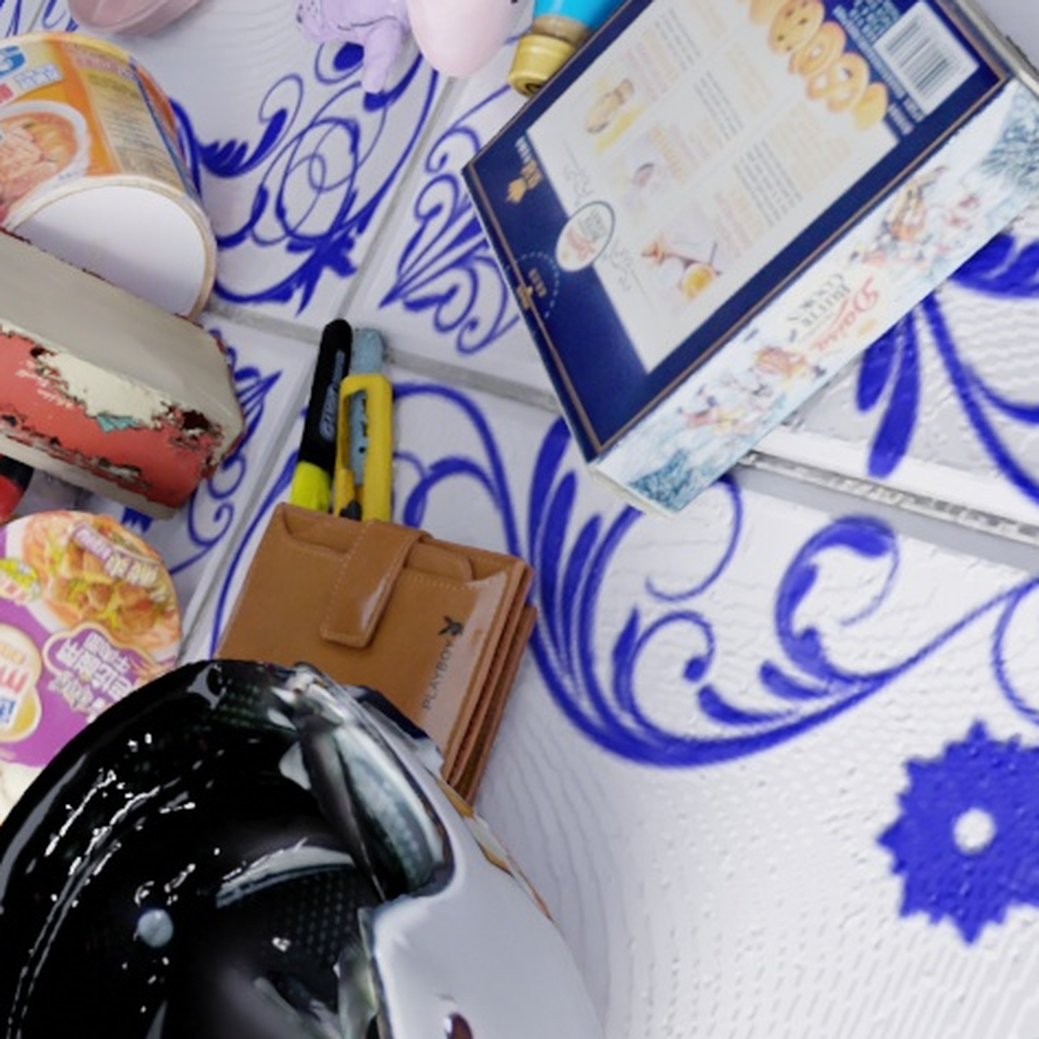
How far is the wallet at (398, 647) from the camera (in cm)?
73.9
